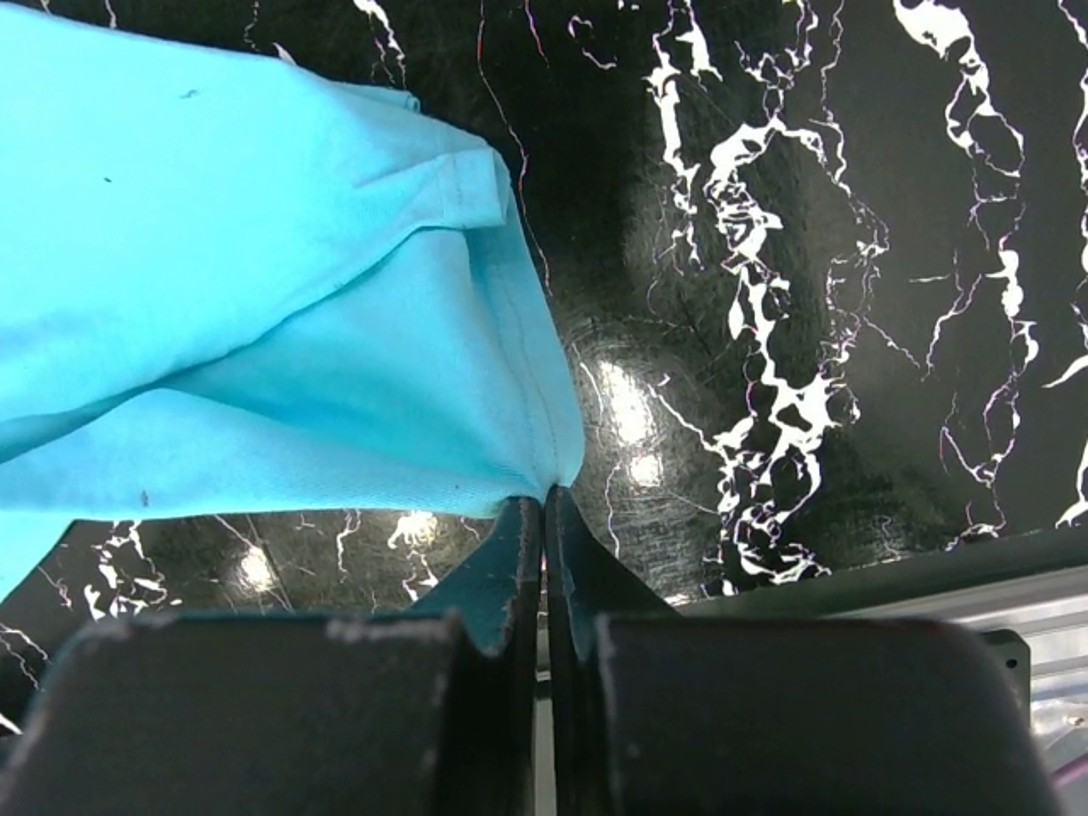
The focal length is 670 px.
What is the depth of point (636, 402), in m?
0.300
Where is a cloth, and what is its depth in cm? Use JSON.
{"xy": [274, 305], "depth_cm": 26.7}
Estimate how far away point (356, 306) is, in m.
0.257
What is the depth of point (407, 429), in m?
0.232
